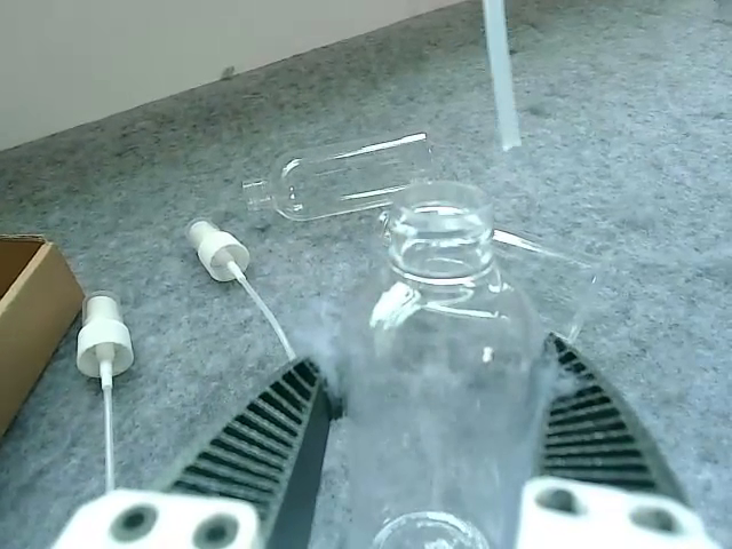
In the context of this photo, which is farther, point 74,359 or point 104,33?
point 104,33

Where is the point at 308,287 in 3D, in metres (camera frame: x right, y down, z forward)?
(-0.031, 0.008, 0.276)

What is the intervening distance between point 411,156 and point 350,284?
0.419 feet

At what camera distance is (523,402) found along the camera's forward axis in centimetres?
11.3

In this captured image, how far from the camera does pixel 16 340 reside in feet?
0.73

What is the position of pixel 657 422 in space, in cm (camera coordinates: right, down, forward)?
(12.0, 6.1, 21.3)

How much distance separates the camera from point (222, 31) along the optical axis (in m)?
0.44

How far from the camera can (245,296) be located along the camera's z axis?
273 millimetres

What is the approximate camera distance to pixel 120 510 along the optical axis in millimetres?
76

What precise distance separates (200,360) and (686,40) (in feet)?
1.66

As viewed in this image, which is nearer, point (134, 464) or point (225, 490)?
point (225, 490)

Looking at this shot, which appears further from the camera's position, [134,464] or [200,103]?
[200,103]

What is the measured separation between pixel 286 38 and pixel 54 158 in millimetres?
226

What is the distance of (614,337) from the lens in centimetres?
24.3

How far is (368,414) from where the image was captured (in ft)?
0.40

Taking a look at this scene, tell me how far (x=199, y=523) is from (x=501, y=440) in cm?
6.8

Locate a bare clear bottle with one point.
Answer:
(343, 177)

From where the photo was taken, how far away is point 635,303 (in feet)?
0.84
